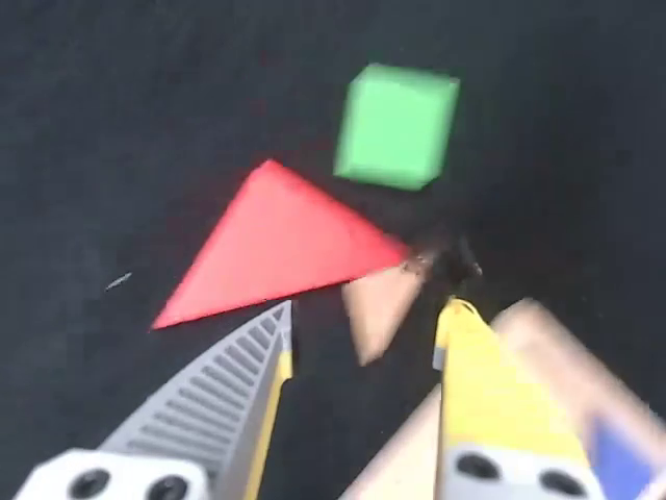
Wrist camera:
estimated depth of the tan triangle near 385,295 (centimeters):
18.1
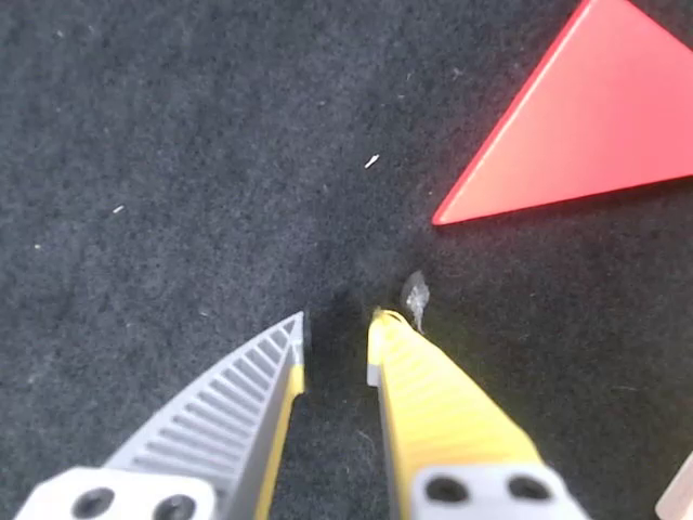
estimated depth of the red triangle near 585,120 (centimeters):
11.8
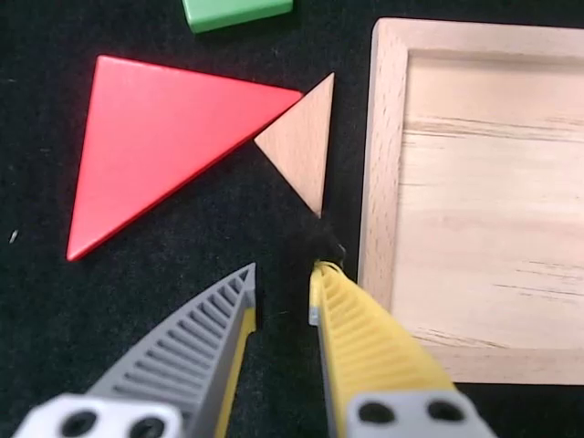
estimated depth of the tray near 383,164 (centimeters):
14.1
